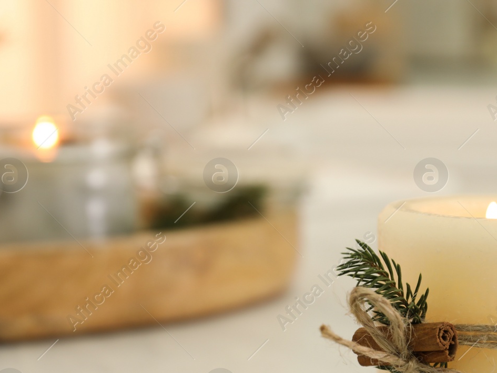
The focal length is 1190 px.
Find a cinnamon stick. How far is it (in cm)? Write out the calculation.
Position in the image: (418, 342)
Endpoints: (355, 342), (456, 341)
Size in the image = √((456 − 355)² + (342 − 341)²) = 101 px
Actual size ≈ 3.1 cm
Depth = focal length × actual size ÷ size in the image = 1190 × 3.1 ÷ 101 = 36.5 cm
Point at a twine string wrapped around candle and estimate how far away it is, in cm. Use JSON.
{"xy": [469, 336], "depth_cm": 36.5}
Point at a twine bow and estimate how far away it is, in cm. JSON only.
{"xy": [406, 360], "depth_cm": 36.1}
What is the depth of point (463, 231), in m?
0.364
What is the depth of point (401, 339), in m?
0.359
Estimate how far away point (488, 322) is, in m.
0.366
